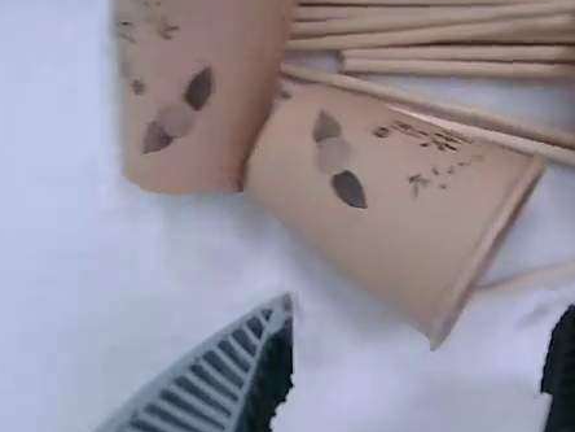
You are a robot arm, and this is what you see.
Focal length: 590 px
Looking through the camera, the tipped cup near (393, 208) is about 165 mm away.
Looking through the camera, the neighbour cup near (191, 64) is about 181 mm away.
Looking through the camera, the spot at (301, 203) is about 185 mm away.
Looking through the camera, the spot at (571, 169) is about 213 mm away.
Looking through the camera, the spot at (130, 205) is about 268 mm away.
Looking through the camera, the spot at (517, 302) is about 225 mm away.
